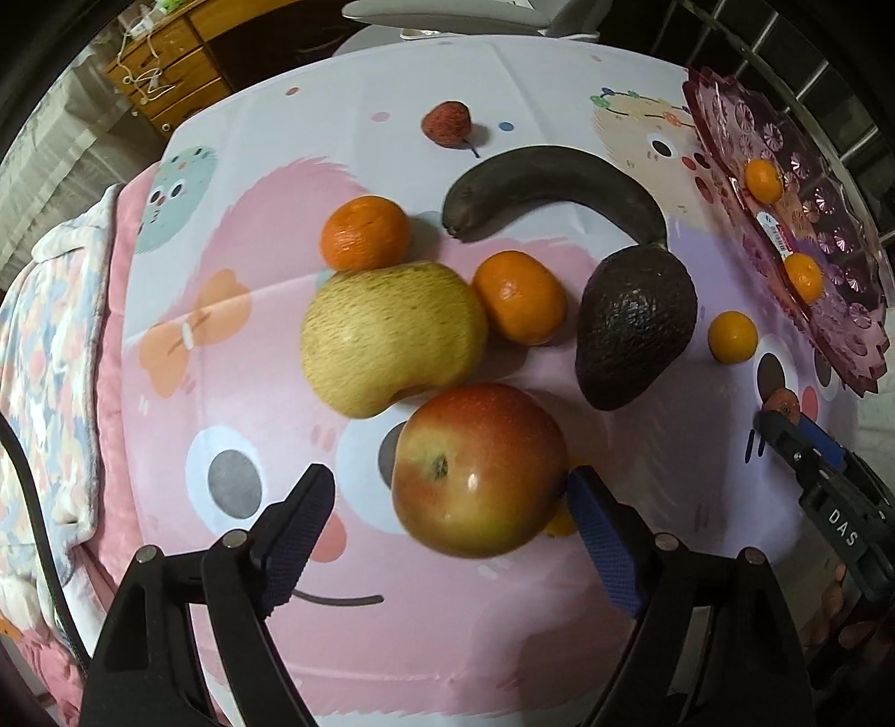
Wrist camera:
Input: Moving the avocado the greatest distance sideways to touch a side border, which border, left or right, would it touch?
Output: left
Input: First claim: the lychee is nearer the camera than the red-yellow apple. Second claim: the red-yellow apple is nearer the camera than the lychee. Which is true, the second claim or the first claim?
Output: the second claim
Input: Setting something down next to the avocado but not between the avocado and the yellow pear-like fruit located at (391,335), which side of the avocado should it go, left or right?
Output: right
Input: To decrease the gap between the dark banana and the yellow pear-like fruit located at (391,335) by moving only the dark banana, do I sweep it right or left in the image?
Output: left
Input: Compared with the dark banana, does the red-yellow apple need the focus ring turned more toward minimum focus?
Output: yes
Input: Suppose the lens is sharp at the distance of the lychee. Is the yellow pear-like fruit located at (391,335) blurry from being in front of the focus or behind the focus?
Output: in front of the focus
